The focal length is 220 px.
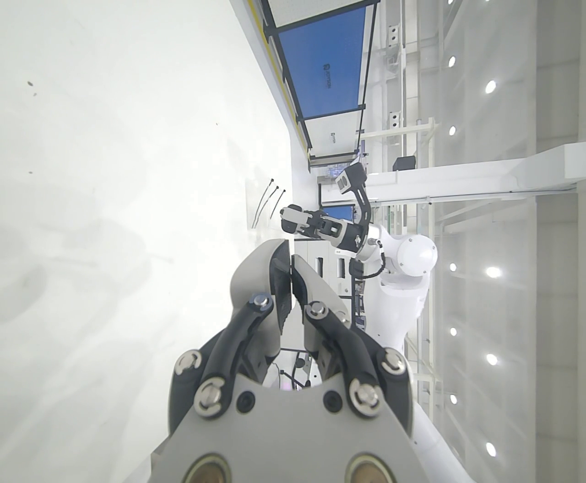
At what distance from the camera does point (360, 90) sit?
250.8 centimetres

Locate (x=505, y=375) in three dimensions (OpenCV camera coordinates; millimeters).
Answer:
(3036, 1673, 2754)

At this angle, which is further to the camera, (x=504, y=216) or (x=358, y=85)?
(x=504, y=216)

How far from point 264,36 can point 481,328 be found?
4.730 meters

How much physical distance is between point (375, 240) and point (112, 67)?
371 millimetres

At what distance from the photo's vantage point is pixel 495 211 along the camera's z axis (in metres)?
2.971

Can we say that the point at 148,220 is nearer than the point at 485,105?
Yes

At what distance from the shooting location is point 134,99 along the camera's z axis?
0.575ft

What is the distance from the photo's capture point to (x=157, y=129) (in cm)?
19.9

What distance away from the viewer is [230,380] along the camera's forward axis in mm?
63

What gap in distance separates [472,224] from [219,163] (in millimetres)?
4446

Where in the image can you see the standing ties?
(266, 201)

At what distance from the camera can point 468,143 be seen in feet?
10.826

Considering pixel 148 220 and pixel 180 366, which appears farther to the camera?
pixel 148 220

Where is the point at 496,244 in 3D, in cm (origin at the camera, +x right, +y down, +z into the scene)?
(303.3, -15.7, 297.0)

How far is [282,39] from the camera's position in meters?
1.913

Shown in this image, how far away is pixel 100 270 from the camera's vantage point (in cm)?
15.2

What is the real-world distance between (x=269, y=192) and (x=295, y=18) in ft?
7.282
